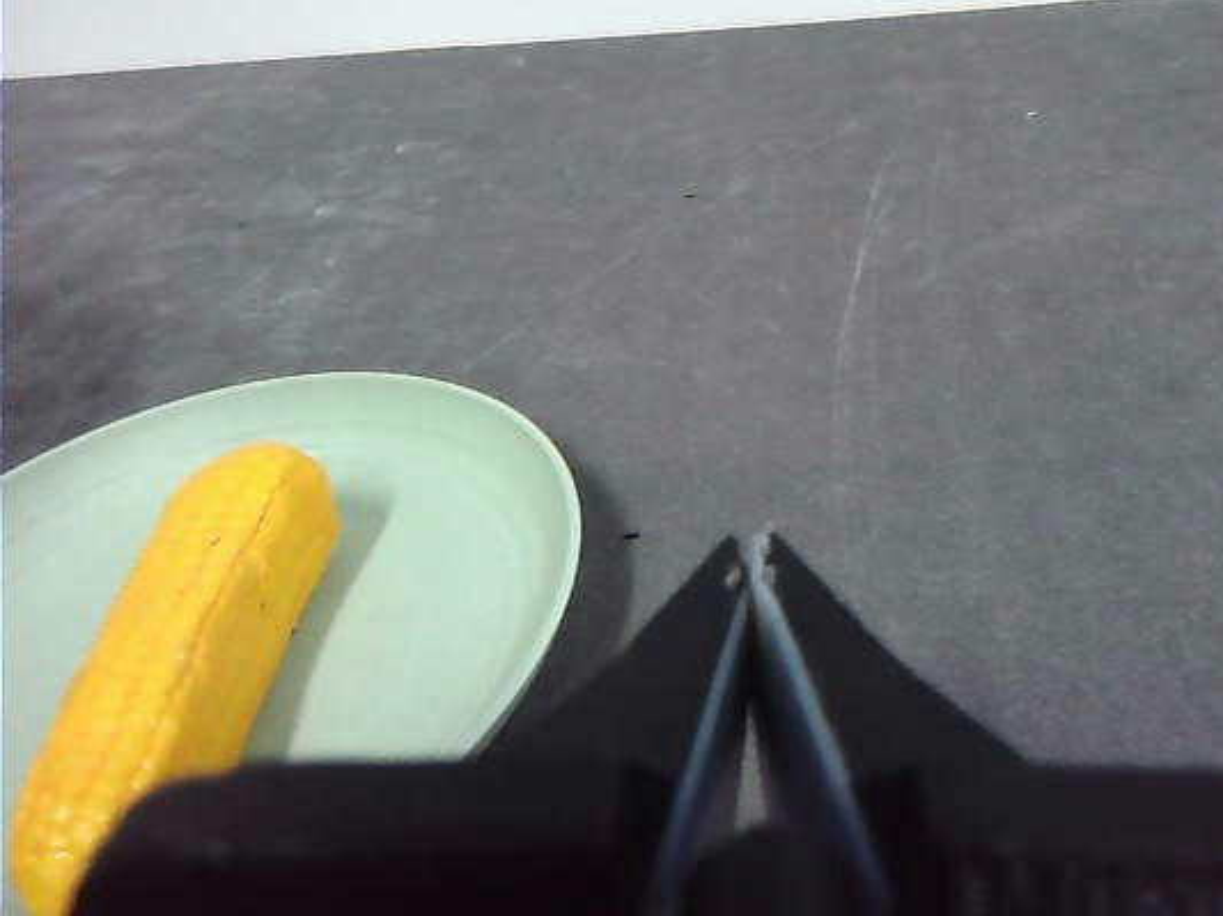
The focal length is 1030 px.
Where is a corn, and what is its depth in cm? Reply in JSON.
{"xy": [193, 641], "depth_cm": 23.7}
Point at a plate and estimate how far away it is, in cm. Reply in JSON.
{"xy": [494, 552], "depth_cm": 30.3}
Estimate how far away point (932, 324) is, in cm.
39.6
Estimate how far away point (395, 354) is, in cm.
40.8
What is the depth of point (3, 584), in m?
0.30
